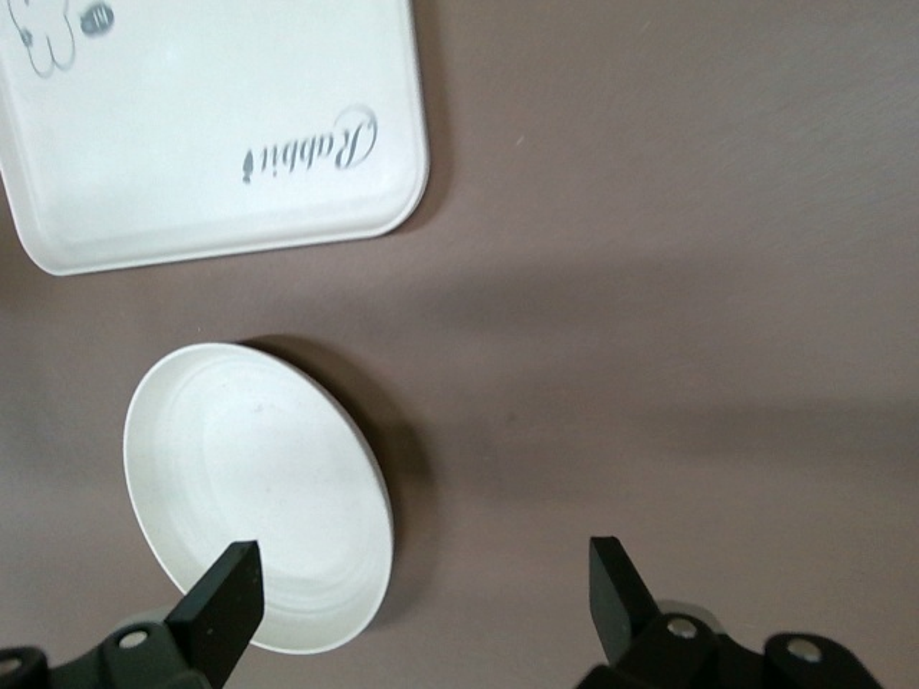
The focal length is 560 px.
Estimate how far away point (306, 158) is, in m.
0.282
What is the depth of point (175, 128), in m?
0.310
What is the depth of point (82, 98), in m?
0.333
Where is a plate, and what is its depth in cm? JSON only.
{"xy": [244, 452], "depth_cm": 35.0}
